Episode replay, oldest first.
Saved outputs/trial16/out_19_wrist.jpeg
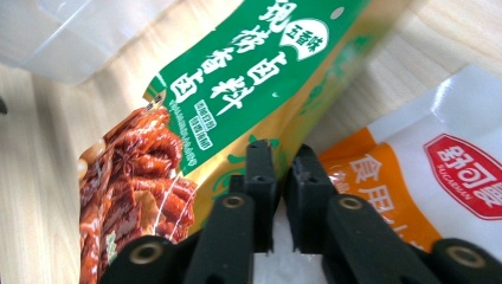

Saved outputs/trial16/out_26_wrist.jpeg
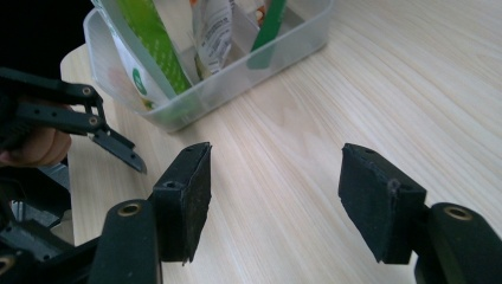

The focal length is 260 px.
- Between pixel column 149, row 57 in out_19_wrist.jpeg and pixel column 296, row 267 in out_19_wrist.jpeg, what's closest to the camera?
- Pixel column 296, row 267 in out_19_wrist.jpeg.
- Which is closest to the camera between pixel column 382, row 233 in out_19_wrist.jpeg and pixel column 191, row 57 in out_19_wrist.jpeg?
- Pixel column 382, row 233 in out_19_wrist.jpeg.
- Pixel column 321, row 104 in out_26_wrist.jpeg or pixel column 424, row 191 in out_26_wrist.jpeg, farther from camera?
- Pixel column 321, row 104 in out_26_wrist.jpeg.
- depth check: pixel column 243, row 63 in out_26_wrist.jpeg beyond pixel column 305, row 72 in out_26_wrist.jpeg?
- No.
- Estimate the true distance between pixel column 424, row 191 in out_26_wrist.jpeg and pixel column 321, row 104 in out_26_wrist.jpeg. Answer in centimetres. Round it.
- 19 centimeters.
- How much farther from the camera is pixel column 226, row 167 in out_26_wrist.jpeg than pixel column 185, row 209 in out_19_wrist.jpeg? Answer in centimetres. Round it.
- 13 centimeters.
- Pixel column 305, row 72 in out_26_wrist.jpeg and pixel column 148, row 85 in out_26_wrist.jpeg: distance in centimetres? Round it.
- 16 centimeters.
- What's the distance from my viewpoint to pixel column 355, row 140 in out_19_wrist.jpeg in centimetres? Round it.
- 13 centimeters.
